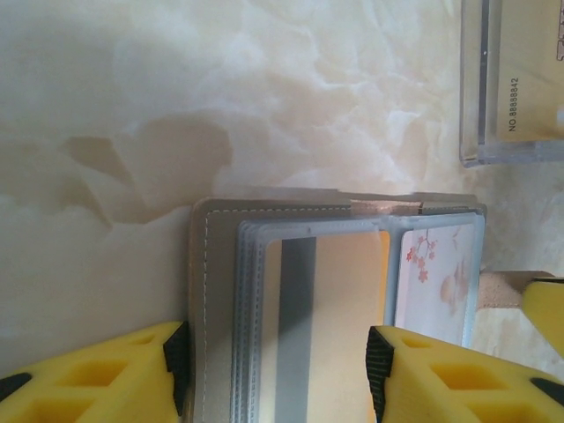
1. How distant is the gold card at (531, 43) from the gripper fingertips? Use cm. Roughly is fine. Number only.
18
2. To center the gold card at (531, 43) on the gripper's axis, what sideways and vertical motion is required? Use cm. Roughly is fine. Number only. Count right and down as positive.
12, -7
